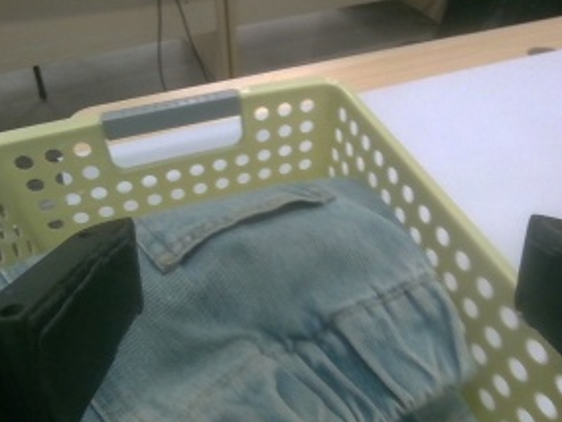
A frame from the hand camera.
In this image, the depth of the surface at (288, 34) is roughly 1877 millimeters.
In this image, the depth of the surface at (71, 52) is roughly 1249 millimeters.
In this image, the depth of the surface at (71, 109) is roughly 1489 millimeters.
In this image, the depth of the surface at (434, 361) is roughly 169 millimeters.
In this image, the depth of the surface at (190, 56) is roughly 1551 millimeters.
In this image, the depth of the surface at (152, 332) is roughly 174 millimeters.
